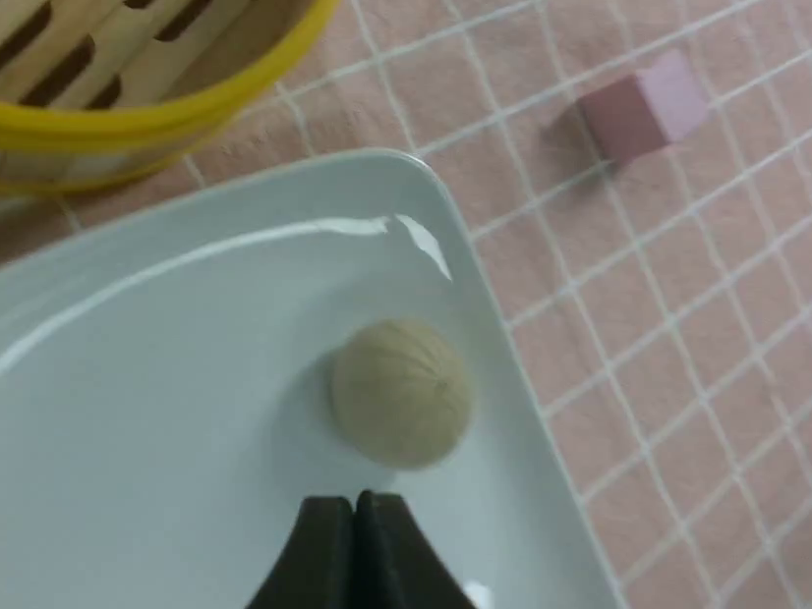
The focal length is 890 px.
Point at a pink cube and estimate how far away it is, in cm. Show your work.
Location: (644, 113)
Edges: (630, 76), (666, 146)
Size in the image = sqrt((666 - 630)**2 + (146 - 76)**2) = 79 px
Real size ~ 3.4 cm
Depth = focal length * real size / size in the image = 890 * 3.4 / 79 = 38.3 cm
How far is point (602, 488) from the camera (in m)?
0.380
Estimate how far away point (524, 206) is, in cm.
38.1
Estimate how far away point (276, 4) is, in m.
0.282
